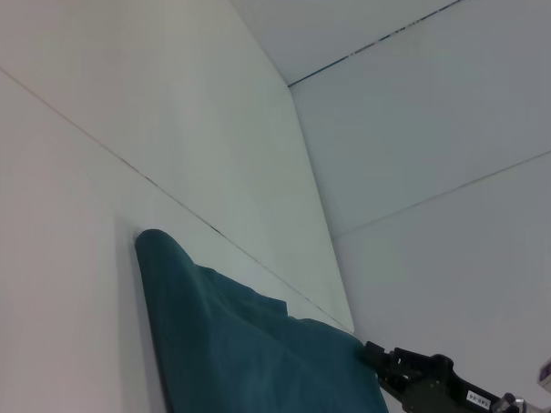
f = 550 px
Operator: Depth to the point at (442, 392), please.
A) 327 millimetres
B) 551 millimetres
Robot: B
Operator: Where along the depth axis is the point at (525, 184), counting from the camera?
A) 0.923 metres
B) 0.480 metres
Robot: A
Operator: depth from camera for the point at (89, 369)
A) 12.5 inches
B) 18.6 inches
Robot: A
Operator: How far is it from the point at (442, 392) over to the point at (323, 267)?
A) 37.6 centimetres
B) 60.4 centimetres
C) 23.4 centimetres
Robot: A
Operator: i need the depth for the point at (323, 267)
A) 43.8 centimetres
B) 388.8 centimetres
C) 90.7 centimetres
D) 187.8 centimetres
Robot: C
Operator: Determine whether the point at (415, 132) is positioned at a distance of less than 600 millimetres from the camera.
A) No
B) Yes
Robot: A
